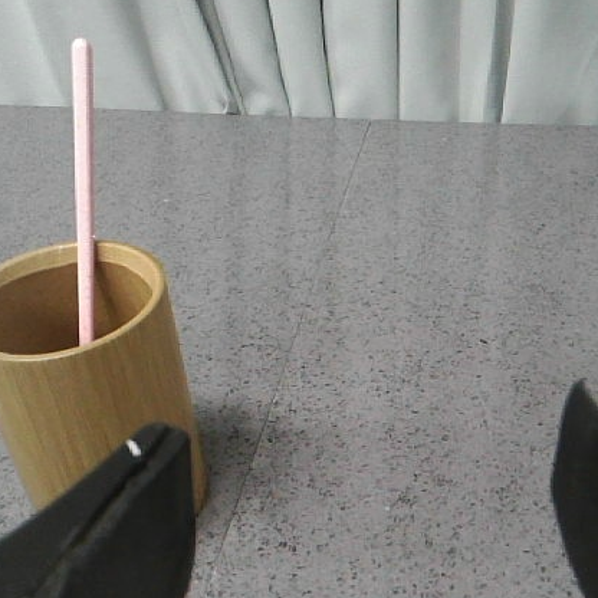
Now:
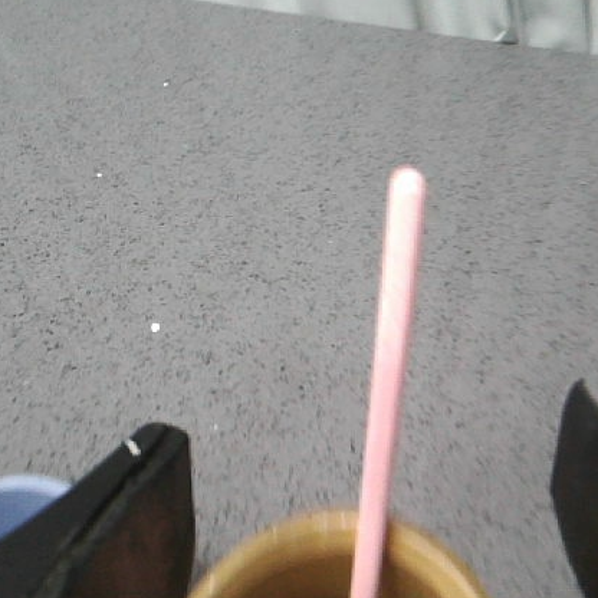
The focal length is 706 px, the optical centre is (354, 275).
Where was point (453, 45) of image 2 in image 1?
[191, 117]
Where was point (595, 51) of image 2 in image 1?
[294, 113]
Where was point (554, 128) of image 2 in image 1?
[264, 158]
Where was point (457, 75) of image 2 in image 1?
[194, 134]
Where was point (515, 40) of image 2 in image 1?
[238, 111]
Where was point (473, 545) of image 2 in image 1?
[200, 376]
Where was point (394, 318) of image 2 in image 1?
[81, 119]
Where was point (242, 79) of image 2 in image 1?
[16, 149]
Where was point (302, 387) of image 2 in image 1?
hidden
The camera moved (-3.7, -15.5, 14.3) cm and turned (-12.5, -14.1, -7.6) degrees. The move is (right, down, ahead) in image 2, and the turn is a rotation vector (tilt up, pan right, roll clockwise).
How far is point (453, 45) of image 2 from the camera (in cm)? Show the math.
Same point in image 1: (191, 117)
Lens distortion: small
With the camera's turn undone = (191, 117) rotated by (12.5, 14.1, 7.6) degrees = (396, -60)
Parallax in y = -60 − 45 = -105 px
Pixels from centre = -60 − 275 = -335 px
Depth = (focal length × move down − pixels from centre × move ahead) / parallax = (706 × (-15.5) − (-335) × 14.3) / (-105) = (-10943 − (-4790.5)) / (-105) = -6152.5 / (-105) = 58.6 cm
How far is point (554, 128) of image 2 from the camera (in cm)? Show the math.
Same point in image 1: (264, 158)
Lens distortion: small
With the camera's turn undone = (264, 158) rotated by (12.5, 14.1, 7.6) degrees = (467, -10)
Parallax in y = -10 − 128 = -138 px
Pixels from centre = -10 − 275 = -285 px
Depth = (focal length × move down − pixels from centre × move ahead) / parallax = (706 × (-15.5) − (-285) × 14.3) / (-138) = (-10943 − (-4075.5)) / (-138) = -6867.5 / (-138) = 49.8 cm
